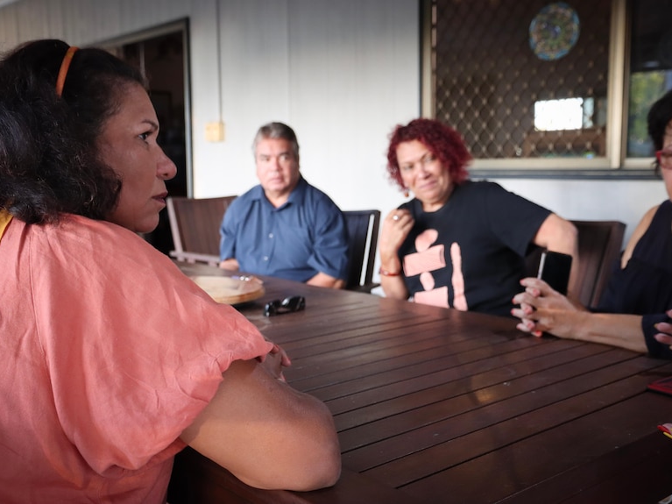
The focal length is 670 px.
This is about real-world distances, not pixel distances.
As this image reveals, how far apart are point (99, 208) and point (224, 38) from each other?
469 centimetres

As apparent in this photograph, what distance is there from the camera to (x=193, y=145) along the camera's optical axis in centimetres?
579

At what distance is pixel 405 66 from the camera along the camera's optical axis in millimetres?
4058

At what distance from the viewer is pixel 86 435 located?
784 mm

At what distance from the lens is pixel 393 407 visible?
1114 mm

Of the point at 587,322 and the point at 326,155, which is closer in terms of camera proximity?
the point at 587,322

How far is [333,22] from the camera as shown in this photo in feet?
14.7

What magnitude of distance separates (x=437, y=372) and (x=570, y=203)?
240 centimetres

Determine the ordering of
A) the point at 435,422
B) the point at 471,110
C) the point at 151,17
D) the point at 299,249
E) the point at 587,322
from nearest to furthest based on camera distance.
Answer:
the point at 435,422
the point at 587,322
the point at 299,249
the point at 471,110
the point at 151,17

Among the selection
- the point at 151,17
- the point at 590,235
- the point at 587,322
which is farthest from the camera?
the point at 151,17

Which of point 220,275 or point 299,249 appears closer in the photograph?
point 220,275

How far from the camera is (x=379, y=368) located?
1333 millimetres

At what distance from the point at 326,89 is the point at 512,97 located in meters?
1.45

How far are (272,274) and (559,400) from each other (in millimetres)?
2003

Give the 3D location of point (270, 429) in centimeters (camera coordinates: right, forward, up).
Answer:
(-8, 83, -22)

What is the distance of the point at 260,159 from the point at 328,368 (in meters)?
1.88

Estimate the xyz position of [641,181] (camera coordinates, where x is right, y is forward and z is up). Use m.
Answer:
(1.41, 3.13, 0.33)

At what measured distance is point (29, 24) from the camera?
736 centimetres

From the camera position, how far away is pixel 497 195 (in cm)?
231

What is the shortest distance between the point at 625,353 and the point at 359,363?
1.81 ft

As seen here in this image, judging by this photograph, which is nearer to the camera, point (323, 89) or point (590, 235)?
point (590, 235)

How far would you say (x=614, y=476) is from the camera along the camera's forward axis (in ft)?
2.98

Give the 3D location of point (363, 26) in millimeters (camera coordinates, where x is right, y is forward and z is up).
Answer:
(173, 4283, 1435)
